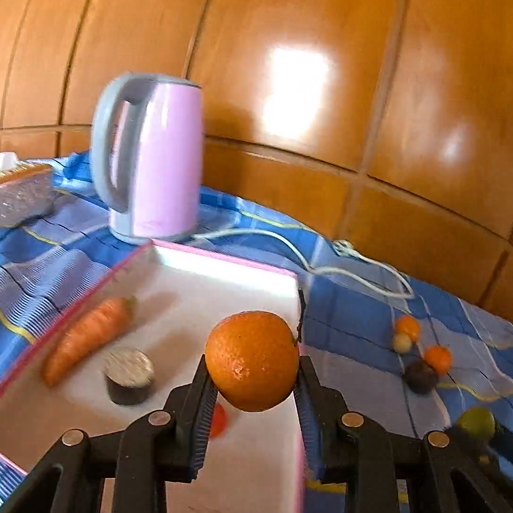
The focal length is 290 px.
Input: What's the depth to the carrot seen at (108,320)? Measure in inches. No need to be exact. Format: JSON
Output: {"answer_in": 8}
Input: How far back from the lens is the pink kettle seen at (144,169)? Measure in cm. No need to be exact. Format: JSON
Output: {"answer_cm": 34}
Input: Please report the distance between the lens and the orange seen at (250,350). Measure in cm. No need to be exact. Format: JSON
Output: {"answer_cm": 10}
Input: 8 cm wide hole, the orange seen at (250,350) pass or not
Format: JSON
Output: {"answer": true}
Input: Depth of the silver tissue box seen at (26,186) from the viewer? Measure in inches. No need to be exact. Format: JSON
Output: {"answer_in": 14}
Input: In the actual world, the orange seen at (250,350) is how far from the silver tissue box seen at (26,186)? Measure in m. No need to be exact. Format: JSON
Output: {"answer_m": 0.50}
